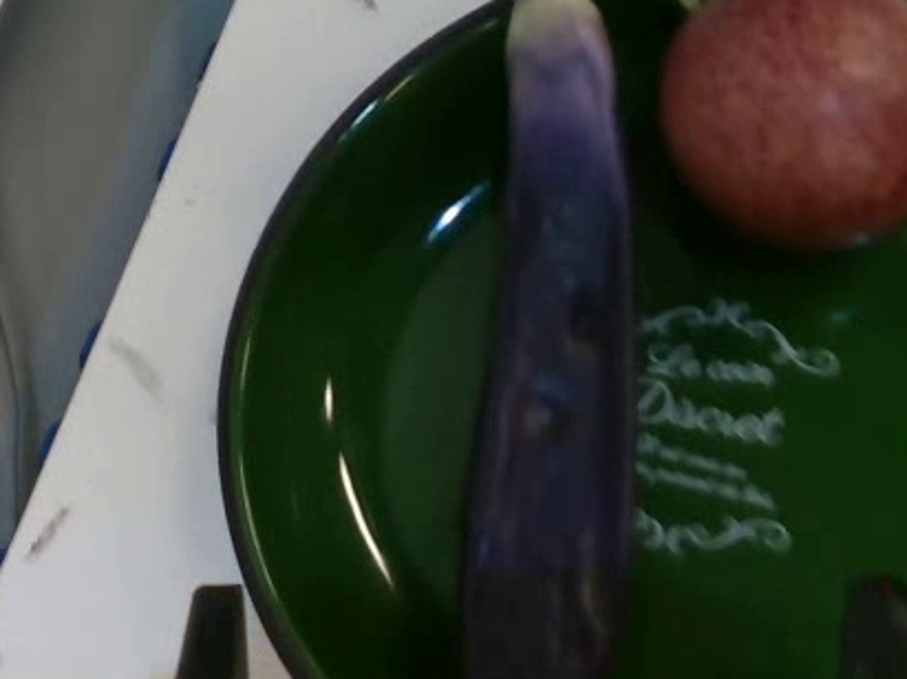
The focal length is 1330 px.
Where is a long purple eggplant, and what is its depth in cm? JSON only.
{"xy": [552, 490], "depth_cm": 29.8}
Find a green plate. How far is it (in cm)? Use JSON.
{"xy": [857, 356], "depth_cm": 32.9}
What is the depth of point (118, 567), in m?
0.38
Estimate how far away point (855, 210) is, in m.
0.30
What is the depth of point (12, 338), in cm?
72.8
